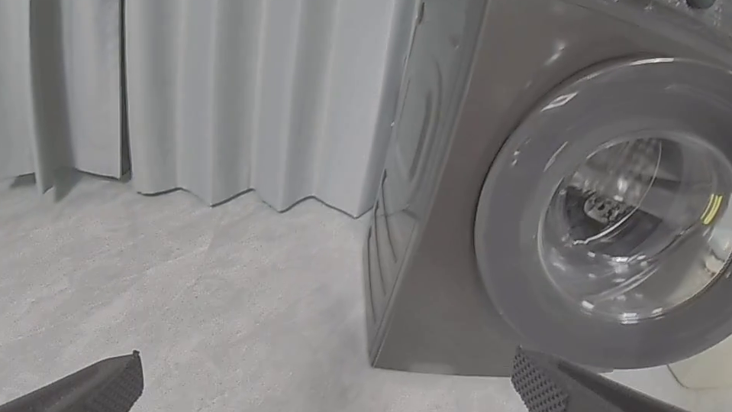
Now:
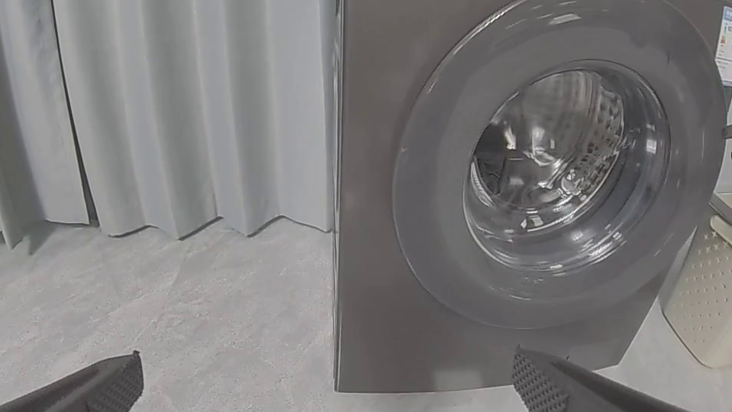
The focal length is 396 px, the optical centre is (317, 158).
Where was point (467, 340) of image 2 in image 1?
[498, 332]
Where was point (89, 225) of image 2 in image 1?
[119, 179]
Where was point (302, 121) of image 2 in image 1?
[354, 110]
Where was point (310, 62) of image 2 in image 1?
[373, 56]
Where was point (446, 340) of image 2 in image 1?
[481, 330]
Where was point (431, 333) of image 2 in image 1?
[471, 323]
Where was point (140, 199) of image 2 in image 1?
[176, 162]
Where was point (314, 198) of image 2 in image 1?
[350, 184]
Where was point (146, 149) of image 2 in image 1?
[195, 114]
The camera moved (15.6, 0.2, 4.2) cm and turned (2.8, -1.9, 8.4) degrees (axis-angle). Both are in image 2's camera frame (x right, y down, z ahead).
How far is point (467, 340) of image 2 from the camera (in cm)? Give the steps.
In image 1: (498, 332)
Lens distortion: too large to triangulate
Depth ≈ 59.0 cm
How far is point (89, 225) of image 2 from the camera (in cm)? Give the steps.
In image 1: (119, 179)
Lens distortion: too large to triangulate
Depth ≈ 116.0 cm
